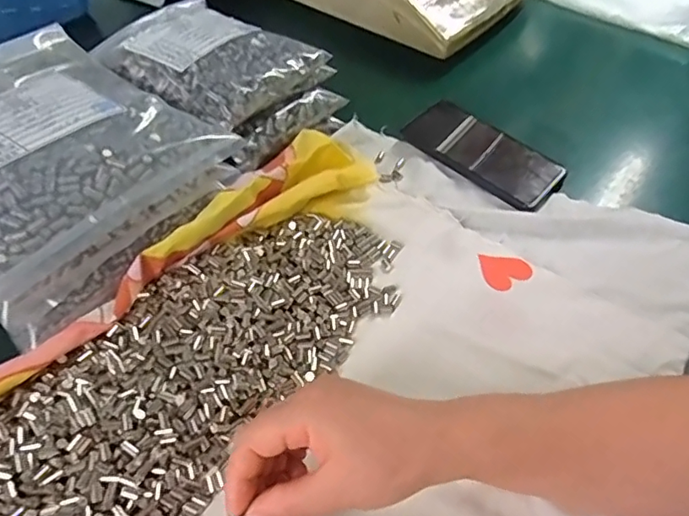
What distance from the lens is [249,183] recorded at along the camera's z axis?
454mm

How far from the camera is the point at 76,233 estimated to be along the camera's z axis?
37.7cm

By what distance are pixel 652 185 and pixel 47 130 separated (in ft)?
1.717

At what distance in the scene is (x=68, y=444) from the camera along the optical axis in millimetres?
344

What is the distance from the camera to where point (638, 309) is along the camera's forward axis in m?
0.412

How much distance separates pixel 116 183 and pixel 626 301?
0.397m

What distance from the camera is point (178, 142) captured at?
0.415 metres

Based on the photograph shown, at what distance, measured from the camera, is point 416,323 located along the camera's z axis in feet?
1.356

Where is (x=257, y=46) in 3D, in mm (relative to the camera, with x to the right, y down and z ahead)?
(-74, -188, 503)

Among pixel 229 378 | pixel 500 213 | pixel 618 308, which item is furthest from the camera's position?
pixel 500 213

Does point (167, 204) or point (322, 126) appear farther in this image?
point (322, 126)

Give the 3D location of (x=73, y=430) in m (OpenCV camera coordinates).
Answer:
(-0.161, 0.106, 0.348)

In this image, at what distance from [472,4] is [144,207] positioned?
1.620 ft

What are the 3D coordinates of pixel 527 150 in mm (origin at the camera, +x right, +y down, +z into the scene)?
(187, -109, 525)

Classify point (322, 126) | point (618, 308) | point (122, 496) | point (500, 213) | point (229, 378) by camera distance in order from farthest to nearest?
point (322, 126), point (500, 213), point (618, 308), point (229, 378), point (122, 496)

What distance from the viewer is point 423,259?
45.6 centimetres

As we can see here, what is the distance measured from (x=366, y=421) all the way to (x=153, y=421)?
159 mm

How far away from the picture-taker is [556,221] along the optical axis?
1.549 ft

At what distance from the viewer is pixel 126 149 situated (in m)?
0.398

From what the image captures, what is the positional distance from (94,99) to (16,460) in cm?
25.1

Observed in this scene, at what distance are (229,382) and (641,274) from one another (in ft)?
1.142

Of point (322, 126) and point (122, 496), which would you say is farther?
point (322, 126)
